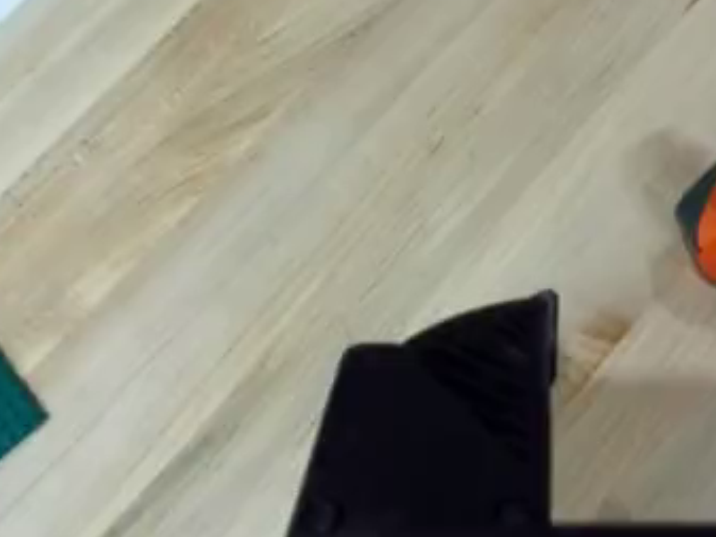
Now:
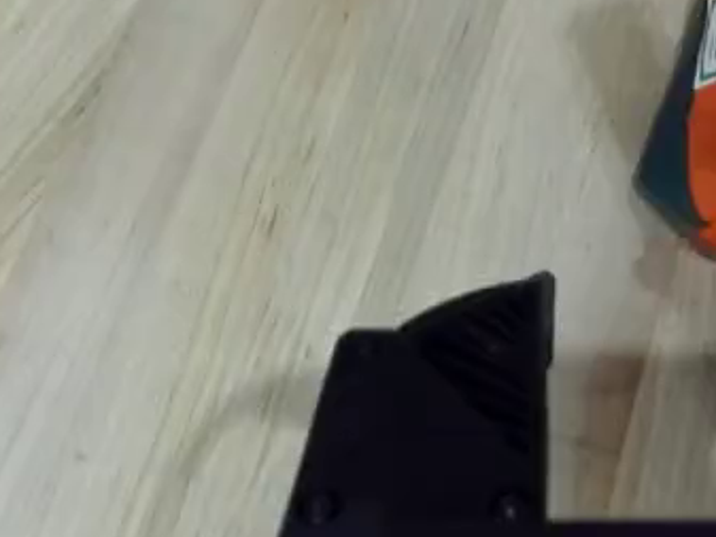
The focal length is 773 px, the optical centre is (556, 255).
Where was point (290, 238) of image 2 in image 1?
[443, 160]
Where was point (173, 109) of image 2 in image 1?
[407, 53]
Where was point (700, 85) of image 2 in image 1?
out of view
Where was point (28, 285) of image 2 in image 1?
[286, 129]
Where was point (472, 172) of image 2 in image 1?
[572, 162]
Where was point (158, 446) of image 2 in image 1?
[320, 252]
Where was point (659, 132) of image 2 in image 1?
[703, 182]
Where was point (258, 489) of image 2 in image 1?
[365, 301]
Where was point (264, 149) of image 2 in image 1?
[451, 99]
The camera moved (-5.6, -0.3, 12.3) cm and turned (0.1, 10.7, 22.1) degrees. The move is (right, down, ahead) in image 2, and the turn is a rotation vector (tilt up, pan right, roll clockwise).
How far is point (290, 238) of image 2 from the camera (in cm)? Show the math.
Same point in image 1: (443, 160)
Lens distortion: small
With the camera's turn undone = (443, 160) rotated by (-0.1, -10.7, -22.1) degrees = (264, 237)
Shift in x = 264 - 290 = -26 px
Pixels from centre = 264 - 556 = -292 px
Depth = (focal length × move right - pixels from centre × move ahead) / shift = (773 × (-5.6) - (-292) × 12.3) / (-26) = (-4328.8 - (-3591.6)) / (-26) = -737.2 / (-26) = 28.4 cm
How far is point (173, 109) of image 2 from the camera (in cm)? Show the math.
Same point in image 1: (407, 53)
Lens distortion: small
With the camera's turn undone = (407, 53) rotated by (-0.1, -10.7, -22.1) degrees = (182, 146)
Shift in y = 146 - 109 = 37 px
Pixels from centre = 146 - 255 = -109 px
Depth = (focal length × move down - pixels from centre × move ahead) / shift = (773 × (-0.3) - (-109) × 12.3) / 37 = (-231.9 - (-1340.7)) / 37 = 1108.8 / 37 = 30.0 cm
